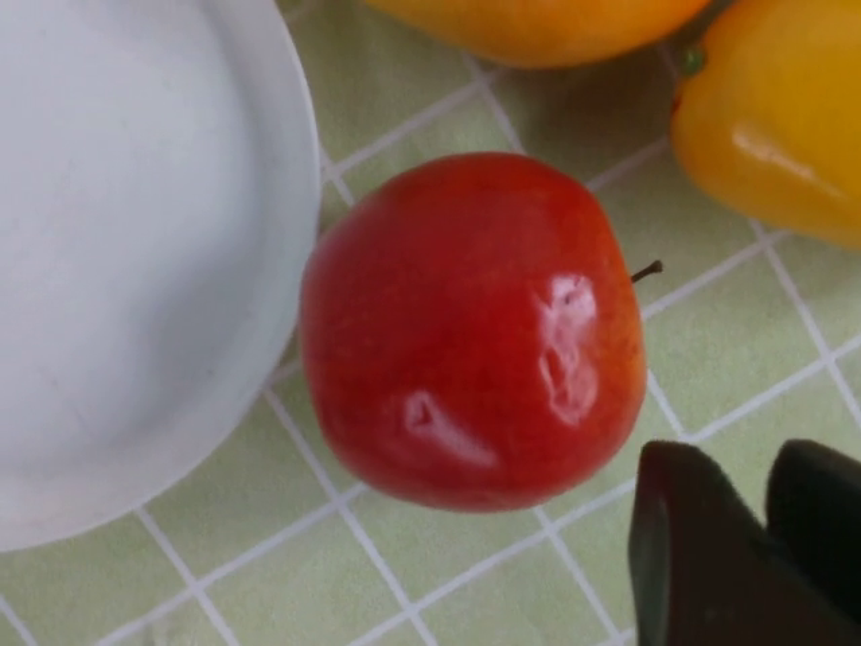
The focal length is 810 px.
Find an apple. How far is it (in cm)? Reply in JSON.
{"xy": [471, 333], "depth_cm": 14.9}
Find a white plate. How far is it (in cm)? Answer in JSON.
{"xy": [159, 164], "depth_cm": 21.7}
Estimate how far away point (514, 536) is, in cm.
23.8
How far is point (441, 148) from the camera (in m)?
0.224
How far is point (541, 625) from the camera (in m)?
0.241
